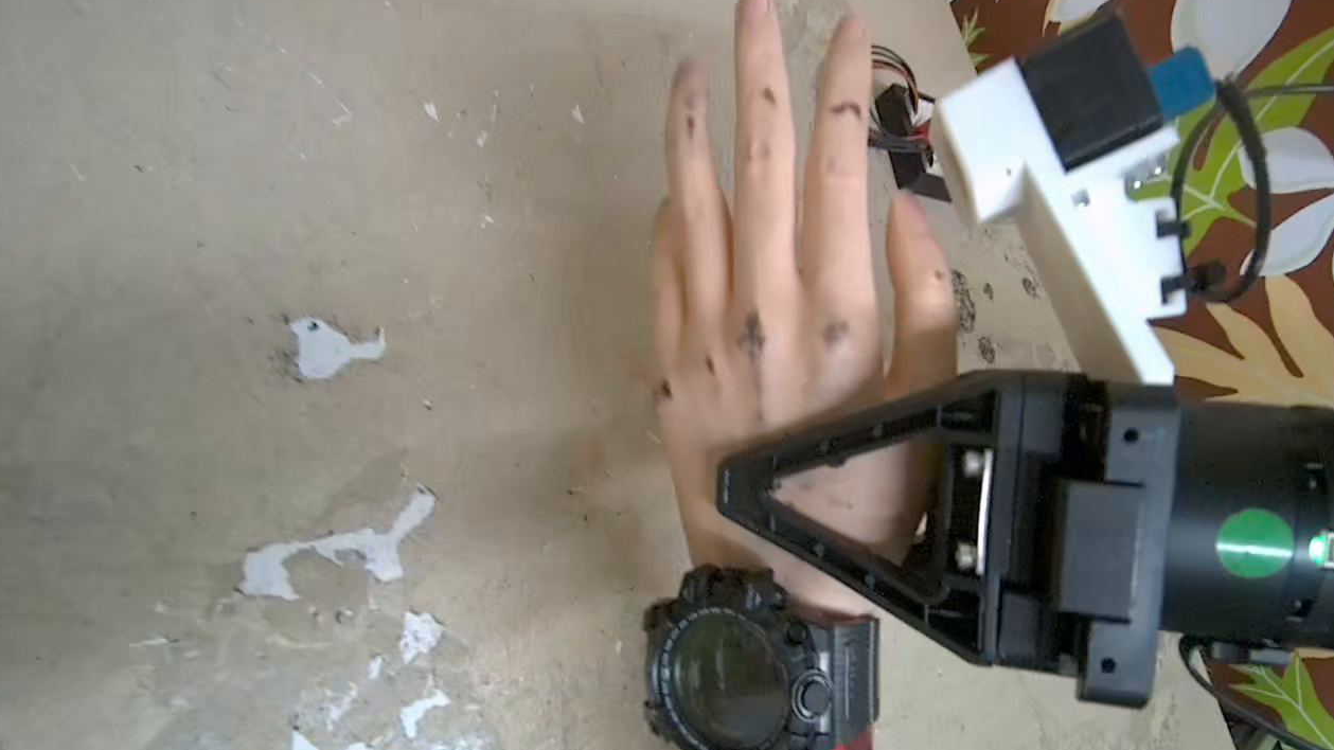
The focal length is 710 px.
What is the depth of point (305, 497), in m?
0.233
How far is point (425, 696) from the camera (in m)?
0.237
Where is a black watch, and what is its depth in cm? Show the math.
Position in the image: (758, 679)
Endpoints: (648, 674), (877, 677)
Span in pixels = sqrt((877 - 648)^2 + (677 - 674)^2) = 229 px
Real span ≈ 6.7 cm
Distance = focal length * real span / span in pixels = 710 * 6.7 / 229 = 20.8 cm
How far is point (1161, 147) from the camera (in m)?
0.171
